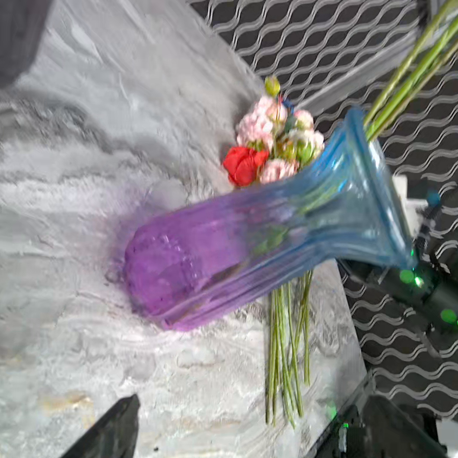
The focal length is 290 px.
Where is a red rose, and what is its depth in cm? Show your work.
Pixel: (242, 163)
Opposite edges: (232, 182), (251, 149)
Size in pixels = sqrt((251 - 232)^2 + (182 - 149)^2) = 38 px
Actual size: about 5.5 cm
Depth = focal length * actual size / size in pixels = 290 * 5.5 / 38 = 42.0 cm
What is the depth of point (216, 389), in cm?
30.3
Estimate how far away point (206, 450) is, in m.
0.271
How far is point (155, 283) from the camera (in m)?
0.234
